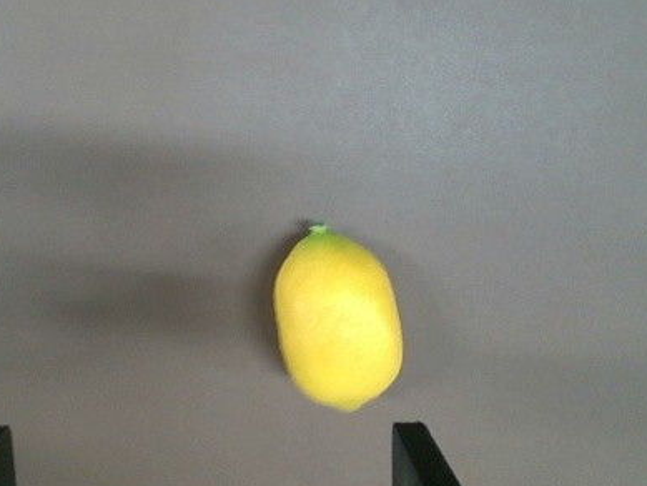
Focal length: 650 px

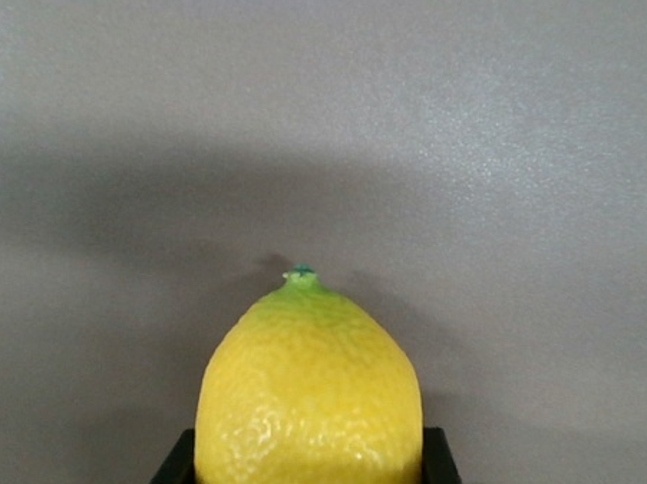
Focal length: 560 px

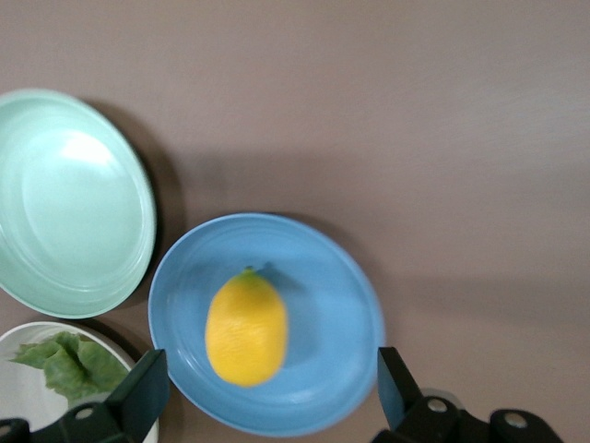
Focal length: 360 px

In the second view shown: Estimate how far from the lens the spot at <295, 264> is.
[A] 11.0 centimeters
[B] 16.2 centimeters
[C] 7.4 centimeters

[B] 16.2 centimeters

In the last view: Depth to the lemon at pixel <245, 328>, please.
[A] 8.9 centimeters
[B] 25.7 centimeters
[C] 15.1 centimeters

[B] 25.7 centimeters

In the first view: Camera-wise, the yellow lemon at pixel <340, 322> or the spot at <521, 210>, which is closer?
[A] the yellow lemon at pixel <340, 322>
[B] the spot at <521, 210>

[A] the yellow lemon at pixel <340, 322>

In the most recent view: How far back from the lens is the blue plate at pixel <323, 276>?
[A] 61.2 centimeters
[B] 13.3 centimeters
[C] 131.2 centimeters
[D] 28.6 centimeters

[D] 28.6 centimeters

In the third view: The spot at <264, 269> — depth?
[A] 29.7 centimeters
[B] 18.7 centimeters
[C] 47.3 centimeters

[A] 29.7 centimeters

